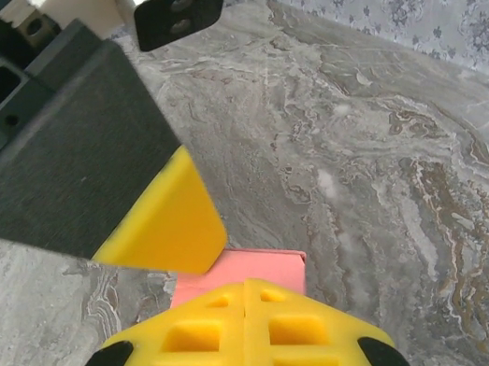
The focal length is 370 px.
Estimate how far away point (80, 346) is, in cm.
20.4
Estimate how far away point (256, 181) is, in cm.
29.8
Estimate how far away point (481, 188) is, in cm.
27.3
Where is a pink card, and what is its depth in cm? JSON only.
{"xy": [280, 267], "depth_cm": 11.6}
